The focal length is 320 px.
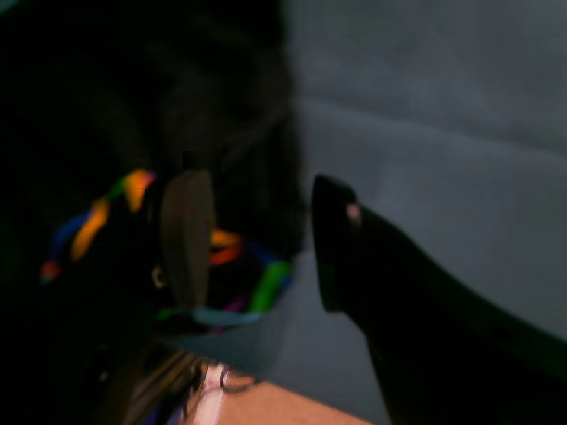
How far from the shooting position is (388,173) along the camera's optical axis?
0.20 metres

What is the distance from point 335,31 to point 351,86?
3.9cm

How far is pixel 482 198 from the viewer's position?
192mm

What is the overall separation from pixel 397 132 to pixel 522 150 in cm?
6.8

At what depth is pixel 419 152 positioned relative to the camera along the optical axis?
19.7 cm

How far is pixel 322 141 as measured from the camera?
203mm

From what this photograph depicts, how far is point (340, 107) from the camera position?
8.05 inches

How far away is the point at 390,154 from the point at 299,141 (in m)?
0.06

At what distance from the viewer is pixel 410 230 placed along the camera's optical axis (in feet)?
0.63

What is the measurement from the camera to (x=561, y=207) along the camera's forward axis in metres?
0.19

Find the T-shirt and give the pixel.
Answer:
[129, 118]

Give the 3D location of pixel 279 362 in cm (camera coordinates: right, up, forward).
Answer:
(-0.3, -9.0, 19.5)

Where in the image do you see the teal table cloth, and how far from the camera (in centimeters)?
(471, 118), 19.5 centimeters

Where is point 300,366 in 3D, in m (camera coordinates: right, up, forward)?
(0.010, -0.091, 0.193)

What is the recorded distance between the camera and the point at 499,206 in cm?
19.1
